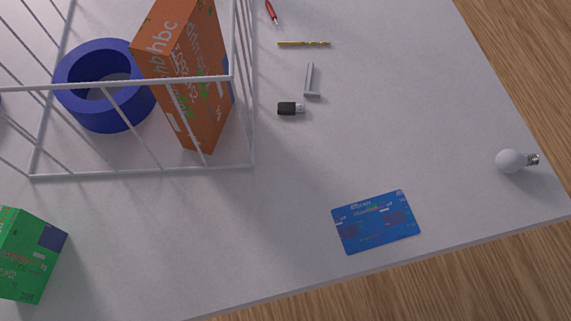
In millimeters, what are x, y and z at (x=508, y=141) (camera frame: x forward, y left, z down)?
(492, -266, -23)

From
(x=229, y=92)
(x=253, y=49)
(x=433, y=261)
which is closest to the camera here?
(x=229, y=92)

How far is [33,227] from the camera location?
40.0 centimetres

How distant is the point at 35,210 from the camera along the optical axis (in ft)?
1.545

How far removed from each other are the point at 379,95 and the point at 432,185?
0.133m

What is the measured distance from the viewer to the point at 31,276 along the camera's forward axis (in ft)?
1.341

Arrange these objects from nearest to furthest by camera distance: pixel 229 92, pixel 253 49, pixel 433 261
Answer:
pixel 229 92 < pixel 253 49 < pixel 433 261

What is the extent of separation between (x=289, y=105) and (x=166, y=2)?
0.201 m

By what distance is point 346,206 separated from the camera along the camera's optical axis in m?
0.461

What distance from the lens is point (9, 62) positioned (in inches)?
22.23

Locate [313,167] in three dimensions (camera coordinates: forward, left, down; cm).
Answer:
(48.4, -3.3, 0.9)

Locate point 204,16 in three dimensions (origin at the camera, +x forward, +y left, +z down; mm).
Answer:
(376, 74, -131)

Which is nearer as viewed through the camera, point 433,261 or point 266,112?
point 266,112

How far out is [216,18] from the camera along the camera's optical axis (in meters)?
0.404

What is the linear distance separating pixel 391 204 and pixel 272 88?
210 millimetres

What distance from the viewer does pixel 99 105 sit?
1.551 ft

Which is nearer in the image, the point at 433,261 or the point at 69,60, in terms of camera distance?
the point at 69,60

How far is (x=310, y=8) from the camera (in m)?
0.592

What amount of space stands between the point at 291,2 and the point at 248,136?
0.227 metres

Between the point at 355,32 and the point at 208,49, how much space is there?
0.250m

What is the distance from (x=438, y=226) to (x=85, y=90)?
1.520 ft

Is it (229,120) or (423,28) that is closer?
(229,120)

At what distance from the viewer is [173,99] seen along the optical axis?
35.3 cm
